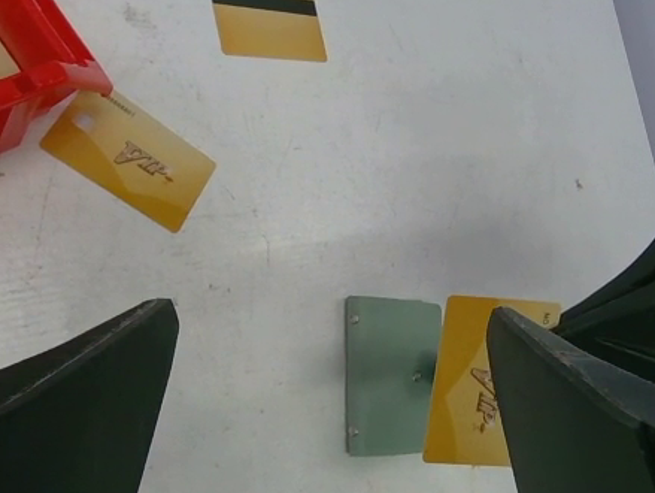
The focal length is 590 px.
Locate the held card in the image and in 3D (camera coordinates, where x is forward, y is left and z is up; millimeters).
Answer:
(472, 378), at (266, -66, -61)

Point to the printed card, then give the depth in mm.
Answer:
[129, 159], 334 mm

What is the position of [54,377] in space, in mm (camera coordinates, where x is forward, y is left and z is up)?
(95, 44, -21)

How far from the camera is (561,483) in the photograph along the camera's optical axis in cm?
9.6

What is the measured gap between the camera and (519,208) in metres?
0.531

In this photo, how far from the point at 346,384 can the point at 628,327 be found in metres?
0.186

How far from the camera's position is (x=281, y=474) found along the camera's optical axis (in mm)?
350

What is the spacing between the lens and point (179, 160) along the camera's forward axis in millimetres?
352

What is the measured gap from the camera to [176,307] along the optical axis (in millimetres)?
334

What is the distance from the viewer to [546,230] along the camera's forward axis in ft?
1.802

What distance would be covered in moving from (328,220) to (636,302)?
0.209 metres

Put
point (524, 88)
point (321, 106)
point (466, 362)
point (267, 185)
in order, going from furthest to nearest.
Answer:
1. point (524, 88)
2. point (321, 106)
3. point (267, 185)
4. point (466, 362)

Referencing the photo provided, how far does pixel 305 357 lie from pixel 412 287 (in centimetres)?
10.8

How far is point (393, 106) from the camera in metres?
0.463

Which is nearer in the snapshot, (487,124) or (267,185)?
(267,185)

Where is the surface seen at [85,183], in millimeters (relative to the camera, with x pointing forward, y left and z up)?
(319, 130, 34)

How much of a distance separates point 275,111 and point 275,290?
121 mm

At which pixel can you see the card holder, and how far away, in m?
(390, 375), 0.394 m

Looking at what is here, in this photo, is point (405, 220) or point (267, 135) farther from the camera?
point (405, 220)

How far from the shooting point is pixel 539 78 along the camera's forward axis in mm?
593
